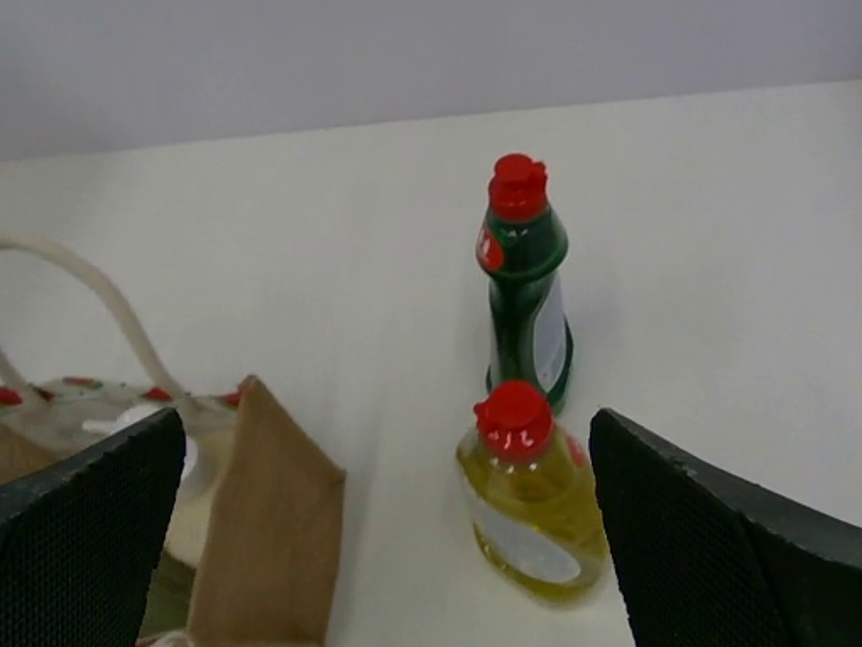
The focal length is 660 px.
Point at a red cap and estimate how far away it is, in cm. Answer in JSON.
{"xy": [514, 421], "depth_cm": 25.4}
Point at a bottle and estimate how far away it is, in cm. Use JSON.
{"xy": [526, 472], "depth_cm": 27.2}
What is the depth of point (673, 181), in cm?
57.4
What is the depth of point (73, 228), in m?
0.727
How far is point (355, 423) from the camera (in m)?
0.505
